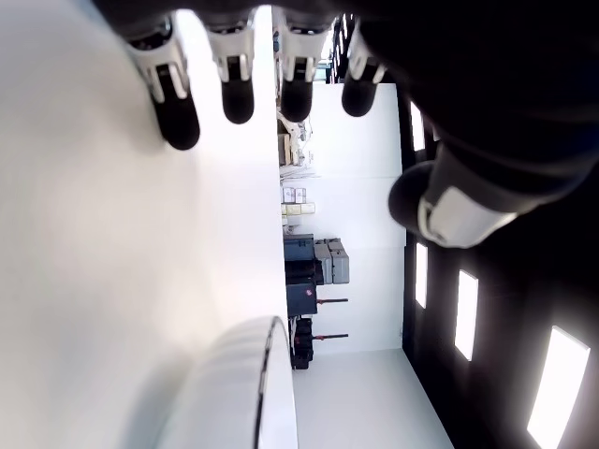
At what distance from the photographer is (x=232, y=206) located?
0.805ft

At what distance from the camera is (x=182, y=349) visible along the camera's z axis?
13.6 cm

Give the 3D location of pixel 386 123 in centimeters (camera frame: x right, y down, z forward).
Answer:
(103.7, -121.1, 440.0)

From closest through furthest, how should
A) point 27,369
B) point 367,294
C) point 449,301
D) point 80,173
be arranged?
1. point 27,369
2. point 80,173
3. point 449,301
4. point 367,294

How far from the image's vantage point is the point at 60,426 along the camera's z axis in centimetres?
5.7

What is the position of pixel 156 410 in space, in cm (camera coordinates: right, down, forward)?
(-4.3, 5.7, 10.3)

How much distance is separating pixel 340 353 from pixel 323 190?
194.1 centimetres

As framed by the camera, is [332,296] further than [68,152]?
Yes

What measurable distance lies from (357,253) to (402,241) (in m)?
0.562

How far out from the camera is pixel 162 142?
0.409ft

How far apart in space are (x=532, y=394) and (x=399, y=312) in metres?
2.384

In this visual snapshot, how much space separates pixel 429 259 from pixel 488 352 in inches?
53.14

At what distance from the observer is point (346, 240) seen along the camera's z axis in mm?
4566

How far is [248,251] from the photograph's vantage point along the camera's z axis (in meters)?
0.304

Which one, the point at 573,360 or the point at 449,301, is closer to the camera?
the point at 573,360

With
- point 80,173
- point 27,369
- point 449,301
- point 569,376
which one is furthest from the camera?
point 449,301

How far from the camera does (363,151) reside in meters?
4.469

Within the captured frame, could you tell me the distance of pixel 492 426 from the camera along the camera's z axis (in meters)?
2.550

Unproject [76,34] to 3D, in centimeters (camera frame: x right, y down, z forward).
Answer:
(-5.0, -4.3, 6.7)

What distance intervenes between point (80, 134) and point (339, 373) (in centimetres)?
434.2

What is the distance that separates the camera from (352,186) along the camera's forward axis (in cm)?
452.0

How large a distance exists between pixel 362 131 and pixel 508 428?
3536 mm
